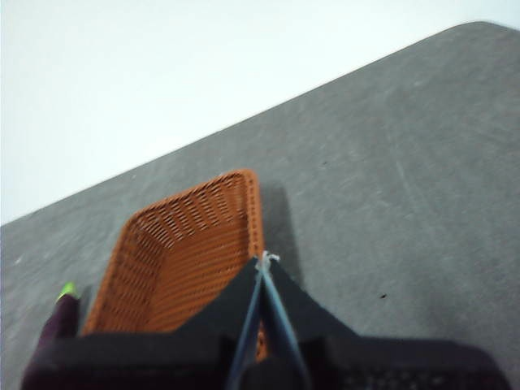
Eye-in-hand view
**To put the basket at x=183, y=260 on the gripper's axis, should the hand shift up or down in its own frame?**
Down

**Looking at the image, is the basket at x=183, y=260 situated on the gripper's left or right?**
left

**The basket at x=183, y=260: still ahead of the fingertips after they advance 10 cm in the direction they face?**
Yes

